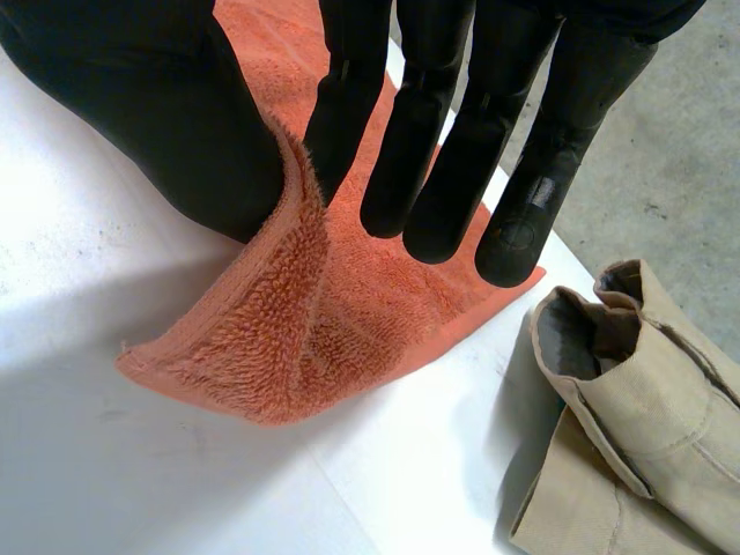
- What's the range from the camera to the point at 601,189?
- I'd estimate 57.9cm.
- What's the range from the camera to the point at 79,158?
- I'd estimate 17.7cm.
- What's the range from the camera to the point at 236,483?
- I'd estimate 14.3cm.
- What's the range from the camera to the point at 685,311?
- I'd estimate 56.4cm.
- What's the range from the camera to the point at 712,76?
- I'd estimate 49.7cm.
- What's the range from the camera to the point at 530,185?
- I'd estimate 11.2cm.
